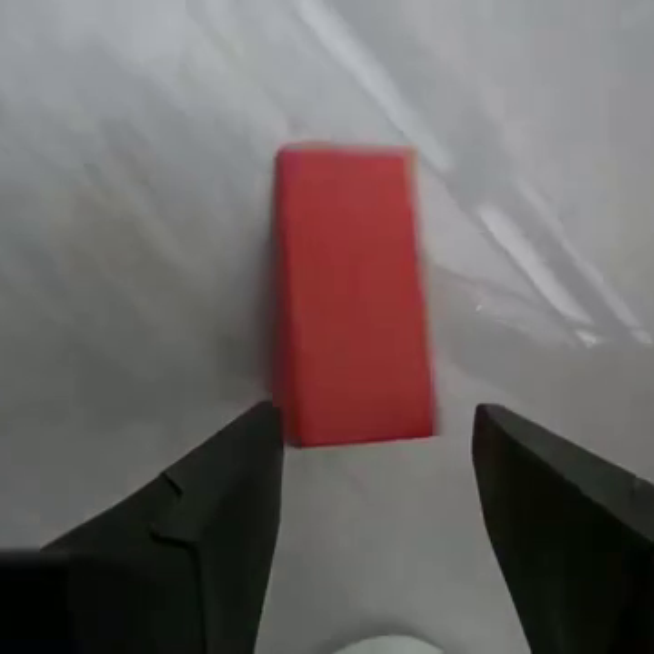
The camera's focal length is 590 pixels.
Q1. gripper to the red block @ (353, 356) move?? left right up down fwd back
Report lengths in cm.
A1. left 0.6, up 1.3, forward 0.4

